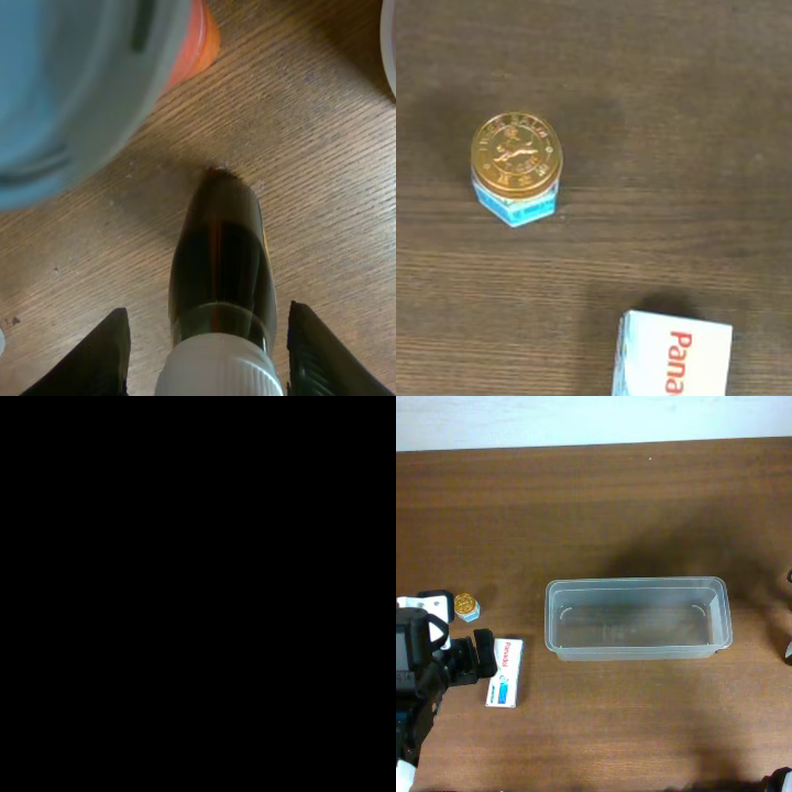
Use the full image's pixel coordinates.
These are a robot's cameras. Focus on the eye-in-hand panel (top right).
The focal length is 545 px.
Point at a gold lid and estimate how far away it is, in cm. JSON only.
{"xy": [515, 162], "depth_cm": 23.8}
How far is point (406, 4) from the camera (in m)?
0.31
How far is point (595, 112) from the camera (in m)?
0.30
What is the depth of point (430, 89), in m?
0.30
